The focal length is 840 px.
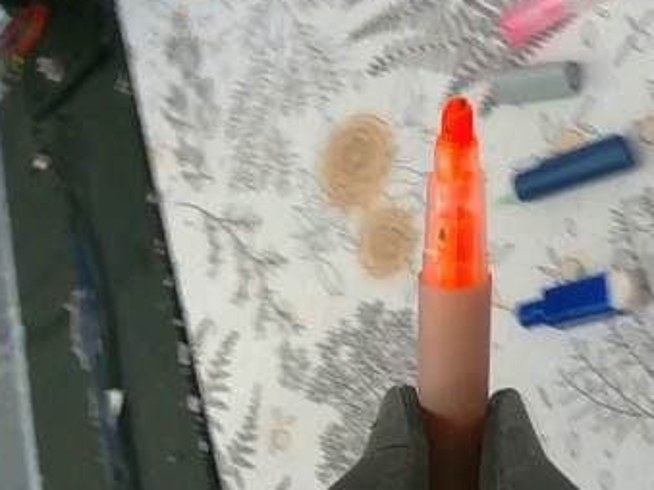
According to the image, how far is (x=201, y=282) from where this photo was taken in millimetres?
398

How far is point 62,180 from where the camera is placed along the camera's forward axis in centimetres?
49.6

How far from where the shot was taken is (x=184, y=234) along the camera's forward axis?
415 millimetres

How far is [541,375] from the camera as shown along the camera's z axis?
26.6cm

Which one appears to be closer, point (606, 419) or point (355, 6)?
point (606, 419)

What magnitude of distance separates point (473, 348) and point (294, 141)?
0.876 ft

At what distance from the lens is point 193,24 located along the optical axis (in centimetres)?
45.2

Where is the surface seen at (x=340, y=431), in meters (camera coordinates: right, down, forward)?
(0.006, 0.072, 0.320)

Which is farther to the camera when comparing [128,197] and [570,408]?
[128,197]

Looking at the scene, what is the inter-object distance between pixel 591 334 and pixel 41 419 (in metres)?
0.31

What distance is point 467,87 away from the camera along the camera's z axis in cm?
31.7

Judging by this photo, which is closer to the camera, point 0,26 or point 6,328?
point 6,328

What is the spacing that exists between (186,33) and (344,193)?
15.7cm

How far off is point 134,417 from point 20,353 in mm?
111

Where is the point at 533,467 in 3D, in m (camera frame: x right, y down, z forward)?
(0.026, 0.028, 0.100)

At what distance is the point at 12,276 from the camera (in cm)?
51.1

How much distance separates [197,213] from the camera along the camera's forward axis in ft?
1.35

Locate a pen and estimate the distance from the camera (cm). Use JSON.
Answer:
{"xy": [454, 276], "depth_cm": 11.6}
